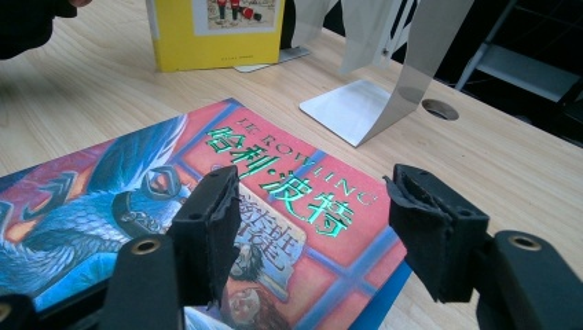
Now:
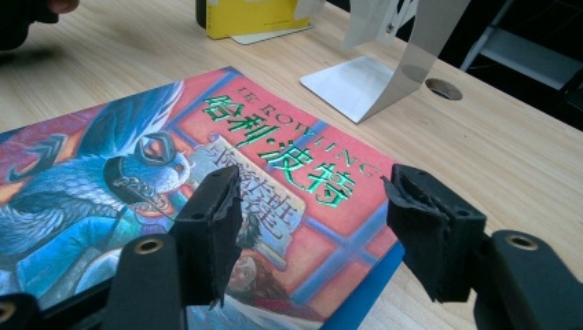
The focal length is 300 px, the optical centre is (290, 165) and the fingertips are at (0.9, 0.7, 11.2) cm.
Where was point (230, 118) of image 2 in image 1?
[232, 150]
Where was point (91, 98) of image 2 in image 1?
[101, 133]
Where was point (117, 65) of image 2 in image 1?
[125, 98]
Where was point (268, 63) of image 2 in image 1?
[268, 91]
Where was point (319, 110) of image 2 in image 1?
[318, 135]
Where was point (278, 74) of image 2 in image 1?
[278, 101]
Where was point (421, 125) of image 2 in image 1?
[419, 146]
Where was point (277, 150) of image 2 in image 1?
[278, 180]
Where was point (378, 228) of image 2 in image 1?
[377, 258]
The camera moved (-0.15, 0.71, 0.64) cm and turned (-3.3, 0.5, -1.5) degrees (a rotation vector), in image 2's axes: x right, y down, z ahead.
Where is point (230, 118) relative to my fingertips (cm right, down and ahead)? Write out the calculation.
Same point in image 1: (232, 150)
Lens distortion: small
Without the rotation = (232, 150) rotated by (3.3, -0.5, 1.5) degrees = (230, 131)
Shift in y = 131 − 118 = 13 px
Pixels from centre = 131 − 165 = -34 px
Depth = (focal length × move down − pixels from centre × move ahead) / shift = (300 × 0.71 − (-34) × 0.64) / 13 = (213 − (-21.76)) / 13 = 234.76 / 13 = 18.1 cm
Right of the camera = (x − centre x) × depth / focal length = (230 − 290) × 18.1 / 300 = -3.6 cm
Down from the camera = (y − centre y) × depth / focal length = (118 − 165) × 18.1 / 300 = -2.8 cm
Offset = (right, down, depth) − fingertips = (-3.6, -2.8, 18.1) − (0.9, 0.7, 11.2) = (-4.5, -3.5, 6.9) cm
Between the fingers? no
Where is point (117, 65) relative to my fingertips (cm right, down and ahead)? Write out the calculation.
Same point in image 1: (125, 98)
Lens distortion: small
Without the rotation = (125, 98) rotated by (3.3, -0.5, 1.5) degrees = (121, 75)
Shift in y = 75 − 65 = 10 px
Pixels from centre = 75 − 165 = -90 px
Depth = (focal length × move down − pixels from centre × move ahead) / shift = (300 × 0.71 − (-90) × 0.64) / 10 = (213 − (-57.6)) / 10 = 270.6 / 10 = 27.1 cm
Right of the camera ≈ -15.8 cm
Down from the camera ≈ -9.1 cm
Offset = (right, down, depth) − fingertips = (-15.8, -9.1, 27.1) − (0.9, 0.7, 11.2) = (-16.7, -9.8, 15.9) cm
Between the fingers? no
